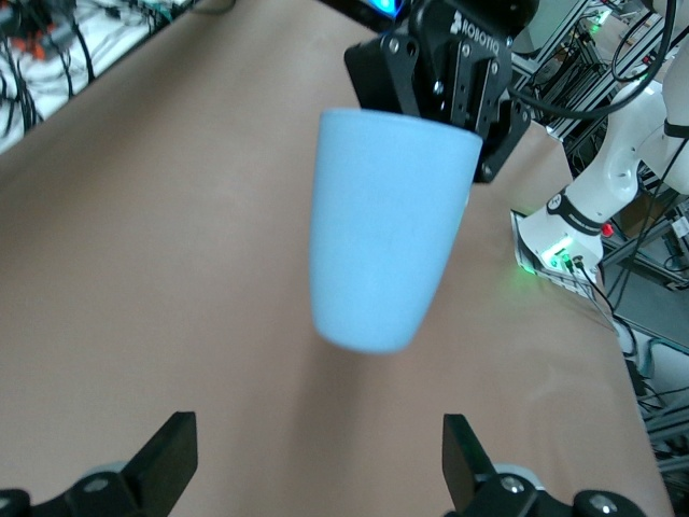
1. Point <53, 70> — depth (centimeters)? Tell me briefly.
In camera coordinates, point <53, 70> has a depth of 72.1 cm.
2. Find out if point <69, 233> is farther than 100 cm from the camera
no
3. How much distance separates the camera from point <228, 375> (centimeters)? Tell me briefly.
From where the picture was taken, point <228, 375> is about 54.4 cm away.
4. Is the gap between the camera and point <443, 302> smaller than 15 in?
no
